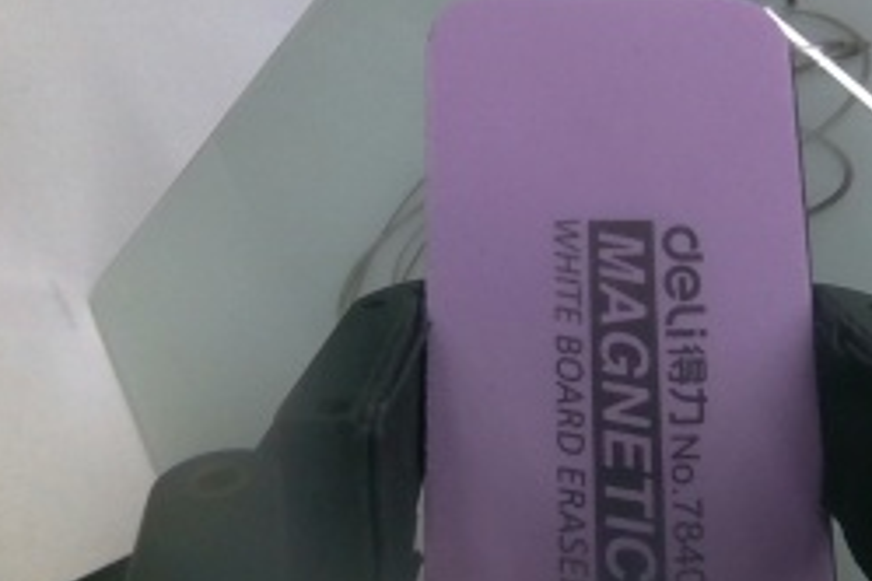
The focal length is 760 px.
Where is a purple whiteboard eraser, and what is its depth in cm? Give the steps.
Location: (628, 565)
Edge pixels: (428, 355), (810, 355)
Apparent span = 810 - 428 = 382 px
Physical span: about 4.2 cm
Distance from the camera = focal length * physical span / apparent span = 760 * 4.2 / 382 = 8.4 cm
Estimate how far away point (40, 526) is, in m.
0.21
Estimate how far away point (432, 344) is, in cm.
8.3
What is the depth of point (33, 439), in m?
0.23
